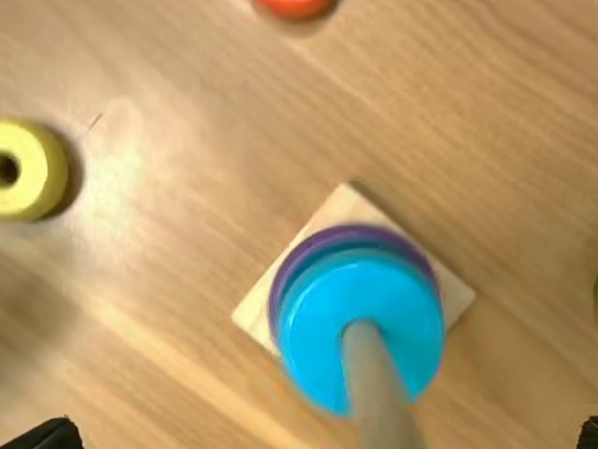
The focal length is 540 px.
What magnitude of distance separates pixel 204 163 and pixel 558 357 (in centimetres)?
20.7

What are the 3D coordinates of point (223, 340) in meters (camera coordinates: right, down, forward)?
(-0.038, 0.060, 0.276)

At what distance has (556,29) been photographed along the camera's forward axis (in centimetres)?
26.3

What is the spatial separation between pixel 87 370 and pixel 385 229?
169mm

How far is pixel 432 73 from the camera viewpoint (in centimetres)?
26.6

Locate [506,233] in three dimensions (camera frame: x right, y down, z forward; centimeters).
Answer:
(10.5, 0.5, 26.9)

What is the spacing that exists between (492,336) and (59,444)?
231 millimetres

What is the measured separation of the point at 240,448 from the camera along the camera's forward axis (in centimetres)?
27.8

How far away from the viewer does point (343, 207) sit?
0.826ft

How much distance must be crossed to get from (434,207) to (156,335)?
0.507ft

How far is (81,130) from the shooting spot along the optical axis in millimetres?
273

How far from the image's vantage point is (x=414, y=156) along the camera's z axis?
0.880ft

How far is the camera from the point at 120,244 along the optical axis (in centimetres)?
27.5

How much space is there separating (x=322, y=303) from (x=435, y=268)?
0.263ft

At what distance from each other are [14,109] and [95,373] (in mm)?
137

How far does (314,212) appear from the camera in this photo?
10.67 inches

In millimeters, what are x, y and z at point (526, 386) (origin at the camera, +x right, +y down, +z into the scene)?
(119, 85, 272)

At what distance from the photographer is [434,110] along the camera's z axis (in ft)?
0.875
